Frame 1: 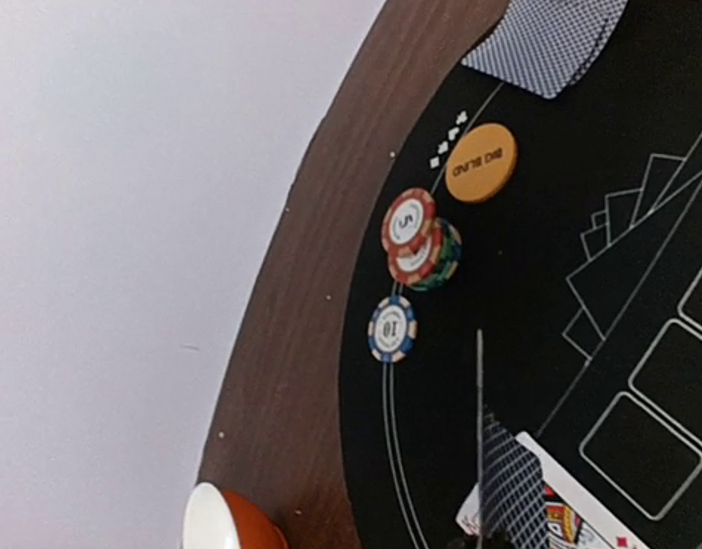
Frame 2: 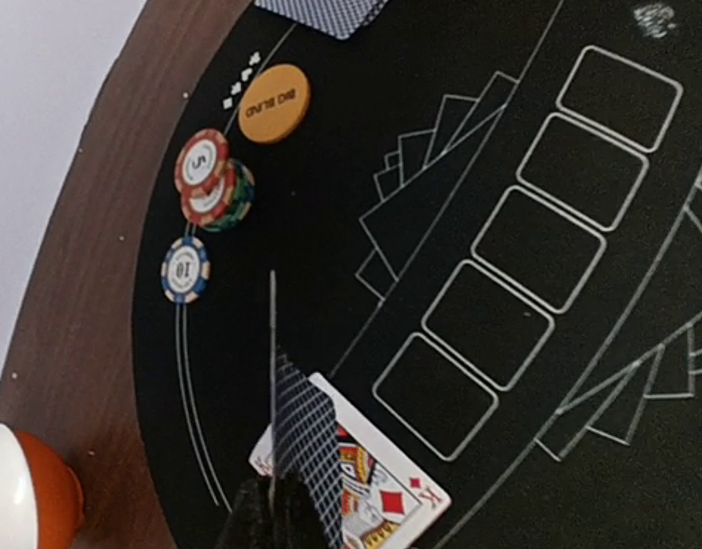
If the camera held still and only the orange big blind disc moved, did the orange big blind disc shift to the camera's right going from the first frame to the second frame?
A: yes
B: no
B: no
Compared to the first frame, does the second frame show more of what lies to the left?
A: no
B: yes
A: no
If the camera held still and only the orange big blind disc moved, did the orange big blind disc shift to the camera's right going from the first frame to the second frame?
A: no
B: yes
A: no
